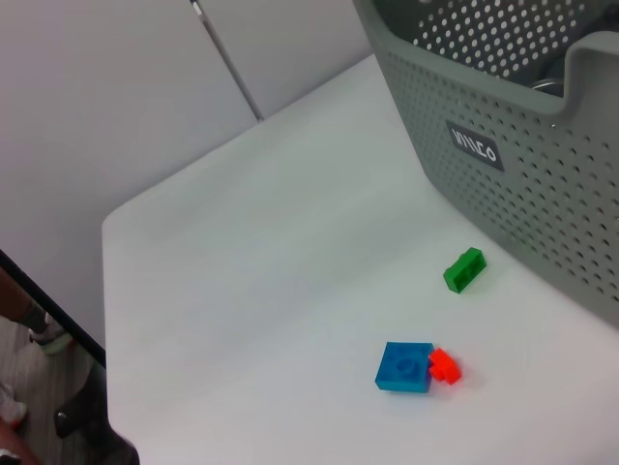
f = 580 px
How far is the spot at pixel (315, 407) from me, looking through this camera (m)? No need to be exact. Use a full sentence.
From where the picture was taken, the spot at pixel (315, 407) is about 0.39 metres away.
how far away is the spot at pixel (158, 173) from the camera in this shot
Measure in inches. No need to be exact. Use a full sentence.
Along the camera's viewing axis, the spot at pixel (158, 173) is 31 inches out.
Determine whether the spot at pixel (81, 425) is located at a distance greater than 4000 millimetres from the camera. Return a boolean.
false
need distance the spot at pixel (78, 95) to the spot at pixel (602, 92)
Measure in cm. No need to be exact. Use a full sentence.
The straight-line distance between the spot at pixel (78, 95) and the spot at pixel (602, 92) is 64 centimetres.
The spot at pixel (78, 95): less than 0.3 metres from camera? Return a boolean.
false
